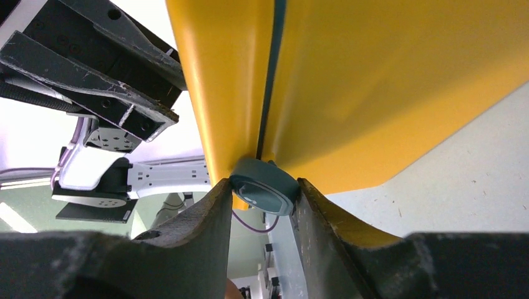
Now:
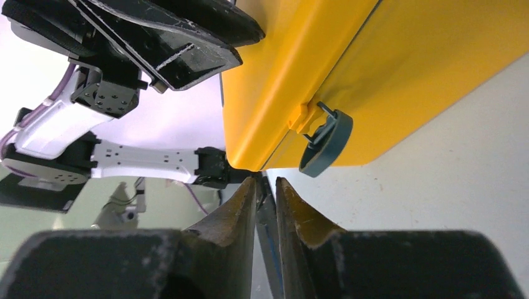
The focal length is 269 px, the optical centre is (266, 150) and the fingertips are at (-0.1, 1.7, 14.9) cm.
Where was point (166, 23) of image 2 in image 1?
[101, 88]
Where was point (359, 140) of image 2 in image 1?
[365, 165]
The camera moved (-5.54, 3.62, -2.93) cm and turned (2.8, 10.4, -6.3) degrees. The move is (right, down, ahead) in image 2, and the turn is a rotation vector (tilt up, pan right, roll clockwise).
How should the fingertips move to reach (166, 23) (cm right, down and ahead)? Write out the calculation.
In image 1: (101, 88)
Lens distortion: small
Corrected for the turn = (101, 88) rotated by (-2.8, -10.4, 6.3) degrees = (36, 71)
Shift in x = 36 - 166 = -130 px
Pixels from centre = 36 - 266 = -230 px
Depth = (focal length × move right - pixels from centre × move ahead) / shift = (269 × (-5.54) - (-230) × (-2.93)) / (-130) = (-1490.26 - 673.9) / (-130) = -2164.16 / (-130) = 16.6 cm
Right of the camera = (x - centre x) × depth / focal length = (166 - 266) × 16.6 / 269 = -6.2 cm
Down from the camera = (y - centre y) × depth / focal length = (23 - 150) × 16.6 / 269 = -7.8 cm
Offset = (right, down, depth) - fingertips = (-6.2, -7.8, 16.6) - (-0.1, 1.7, 14.9) = (-6.1, -9.5, 1.7) cm
Would closing now pinch that exact spot? no
